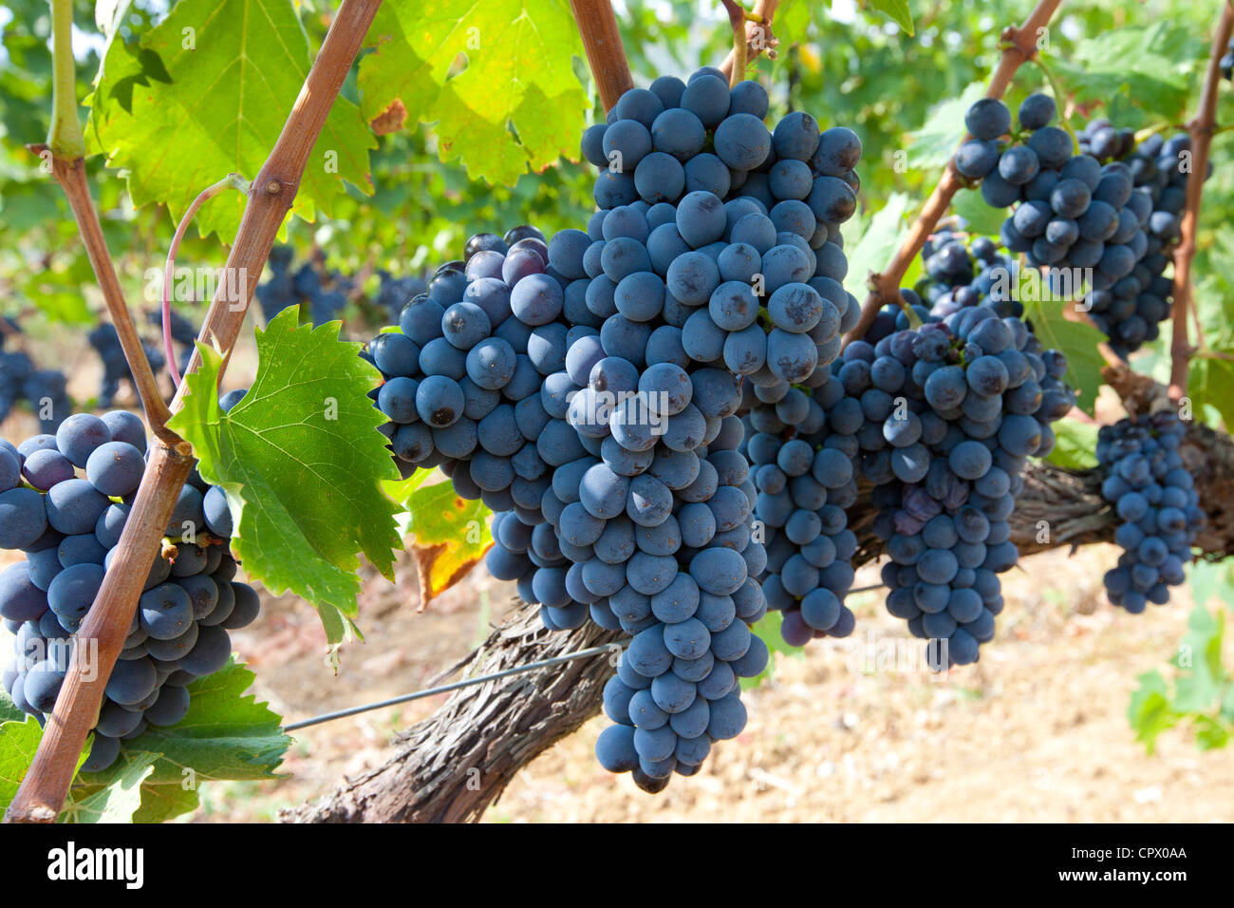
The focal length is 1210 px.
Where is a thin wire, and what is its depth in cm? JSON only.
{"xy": [453, 686], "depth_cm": 49.4}
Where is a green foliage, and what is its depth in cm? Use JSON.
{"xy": [300, 463], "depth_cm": 37.8}
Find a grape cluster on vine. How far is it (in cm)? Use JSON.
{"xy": [1161, 231], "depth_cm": 66.2}
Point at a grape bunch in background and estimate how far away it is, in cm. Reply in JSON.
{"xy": [950, 461], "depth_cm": 48.3}
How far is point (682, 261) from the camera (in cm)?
35.5
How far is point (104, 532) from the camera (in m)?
0.37
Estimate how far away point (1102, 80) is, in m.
0.75
